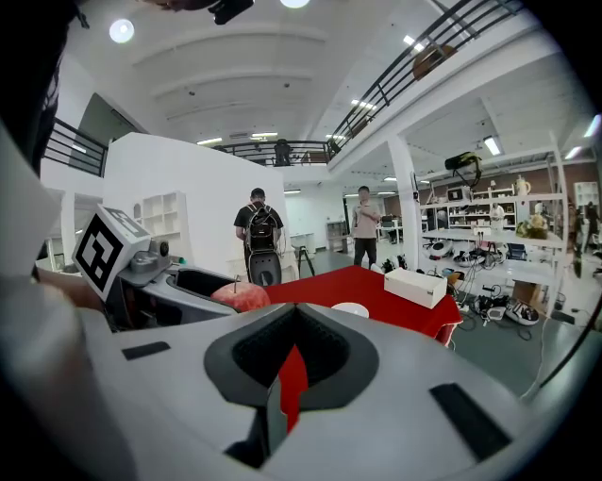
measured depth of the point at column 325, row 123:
5.311 m
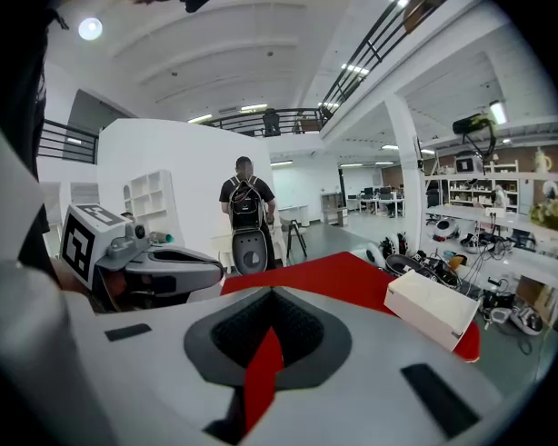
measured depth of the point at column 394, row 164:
5.285 m
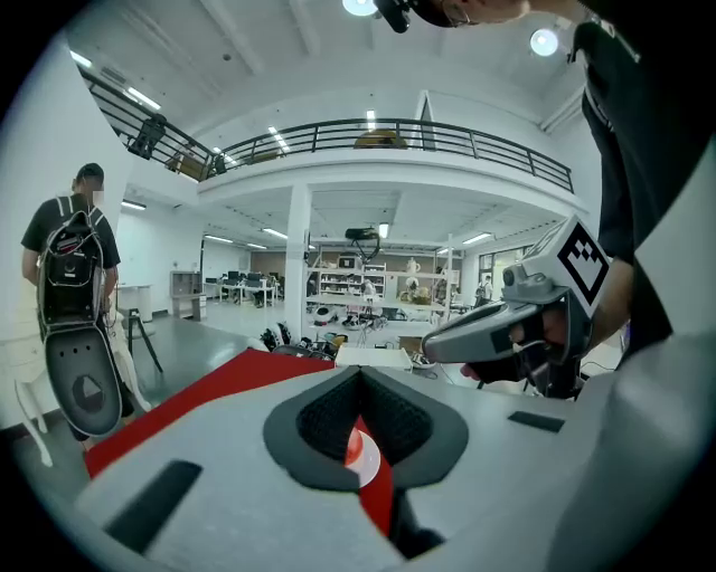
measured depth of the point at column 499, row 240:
4.659 m
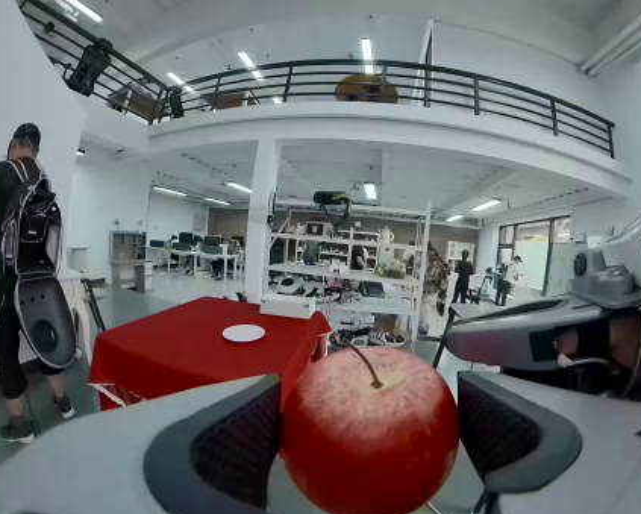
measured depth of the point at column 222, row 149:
3.627 m
